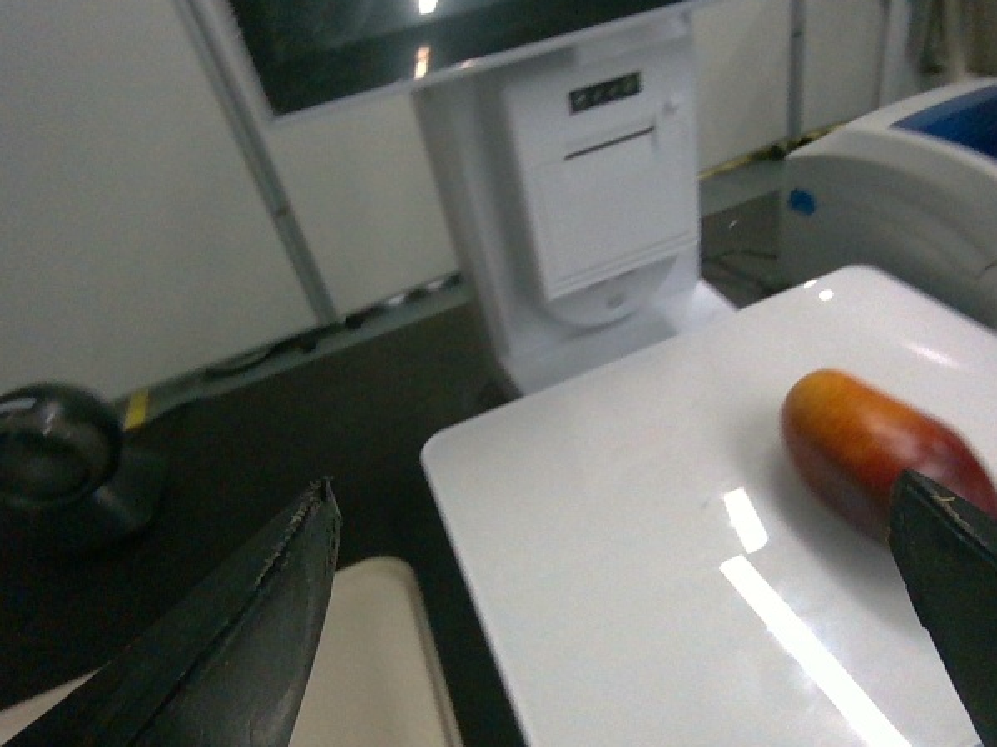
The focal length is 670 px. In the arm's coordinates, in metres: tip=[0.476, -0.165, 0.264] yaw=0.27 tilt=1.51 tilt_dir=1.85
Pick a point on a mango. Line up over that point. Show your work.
Mango: at (874, 445)
Where the gripper would land: below the image
Gap right in the image: about 0.117 m
Gap up in the image: about 0.156 m
Image right, in the arm's axes = (cos(yaw), sin(yaw)) = (cos(0.27), sin(0.27)) = (0.964, 0.267)
Image up, in the arm's axes = (-sin(yaw), cos(yaw)) = (-0.267, 0.964)
Move = gap right * image right + gap up * image up = 0.117 * (0.964, 0.267) + 0.156 * (-0.267, 0.964) = (0.071, 0.182) m
Goal = tip + move = (0.476, -0.165) + (0.071, 0.182) = (0.547, 0.017) m
Length of the move = sqrt(0.071^2 + 0.182^2) = 0.195 m
Lined up already (within 0.02 m)? 0.195 >= 0.02, so no
